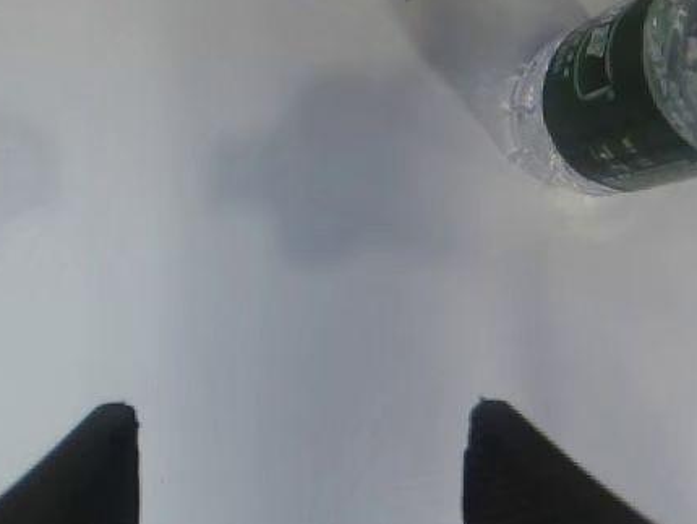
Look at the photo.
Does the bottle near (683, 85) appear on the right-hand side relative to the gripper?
Yes
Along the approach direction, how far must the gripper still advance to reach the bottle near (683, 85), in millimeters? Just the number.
92
